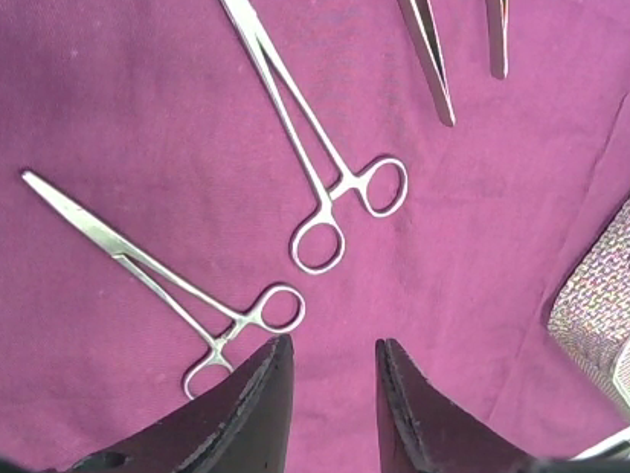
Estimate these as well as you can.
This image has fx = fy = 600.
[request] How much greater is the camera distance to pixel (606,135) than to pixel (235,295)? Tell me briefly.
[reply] That's about 4.5 inches.
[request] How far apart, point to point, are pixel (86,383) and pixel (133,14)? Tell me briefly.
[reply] ~5.5 inches
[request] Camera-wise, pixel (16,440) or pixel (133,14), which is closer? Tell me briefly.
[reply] pixel (133,14)
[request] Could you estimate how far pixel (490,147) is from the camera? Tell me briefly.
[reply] 12.5 inches.
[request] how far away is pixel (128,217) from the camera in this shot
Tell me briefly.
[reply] The camera is 8.7 inches from pixel (128,217).
